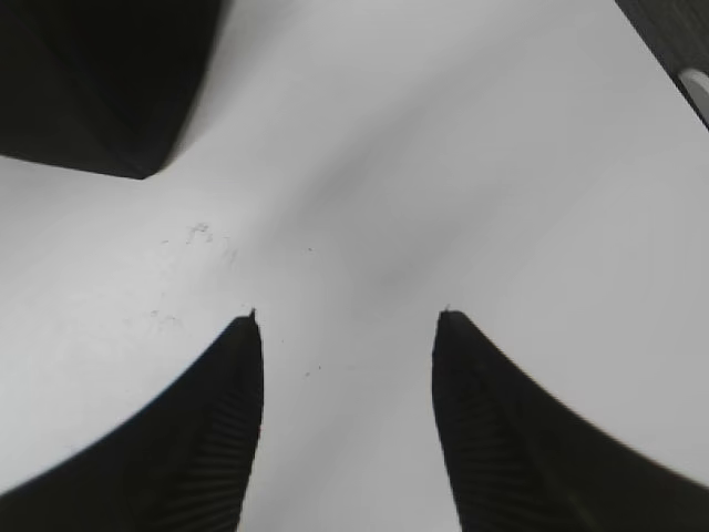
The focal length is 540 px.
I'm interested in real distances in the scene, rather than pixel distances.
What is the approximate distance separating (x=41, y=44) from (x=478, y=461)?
7.20 inches

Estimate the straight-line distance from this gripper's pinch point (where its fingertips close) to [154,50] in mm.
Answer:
198

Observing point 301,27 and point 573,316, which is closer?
point 301,27

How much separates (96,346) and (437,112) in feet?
0.871

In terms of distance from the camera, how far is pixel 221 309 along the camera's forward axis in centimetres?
35.3

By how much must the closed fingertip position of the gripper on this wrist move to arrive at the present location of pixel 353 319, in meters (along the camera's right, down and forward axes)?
(-0.001, 0.025, 0.246)

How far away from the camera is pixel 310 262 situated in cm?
36.0

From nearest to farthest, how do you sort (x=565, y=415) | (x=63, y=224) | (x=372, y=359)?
1. (x=565, y=415)
2. (x=63, y=224)
3. (x=372, y=359)

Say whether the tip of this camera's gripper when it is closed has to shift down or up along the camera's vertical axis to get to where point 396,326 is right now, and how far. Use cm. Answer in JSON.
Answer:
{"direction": "down", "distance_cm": 3.0}

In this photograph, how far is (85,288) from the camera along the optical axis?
1.113 feet

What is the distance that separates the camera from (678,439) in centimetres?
41.5

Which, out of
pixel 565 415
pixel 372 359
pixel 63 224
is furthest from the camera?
pixel 372 359

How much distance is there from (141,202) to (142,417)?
0.936 feet

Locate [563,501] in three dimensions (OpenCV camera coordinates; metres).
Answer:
(0.022, 0.028, 0.059)

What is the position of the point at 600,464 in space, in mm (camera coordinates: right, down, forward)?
(30, 27, 67)

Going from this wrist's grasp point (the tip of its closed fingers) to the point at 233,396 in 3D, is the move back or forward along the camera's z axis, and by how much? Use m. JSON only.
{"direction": "back", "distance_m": 0.029}

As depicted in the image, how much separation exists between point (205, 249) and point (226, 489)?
0.273 meters

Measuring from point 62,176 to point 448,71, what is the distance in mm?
253

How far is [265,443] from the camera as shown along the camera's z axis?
0.364m

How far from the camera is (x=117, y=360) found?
345mm

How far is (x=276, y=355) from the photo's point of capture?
361 millimetres

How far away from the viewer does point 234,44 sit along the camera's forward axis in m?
0.342

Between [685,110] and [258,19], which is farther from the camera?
[685,110]

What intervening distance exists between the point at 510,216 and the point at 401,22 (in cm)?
14.9

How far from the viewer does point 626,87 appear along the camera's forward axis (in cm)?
38.4

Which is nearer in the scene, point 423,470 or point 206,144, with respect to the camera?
point 206,144

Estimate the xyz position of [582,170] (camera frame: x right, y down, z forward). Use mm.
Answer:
(158, -53, 385)
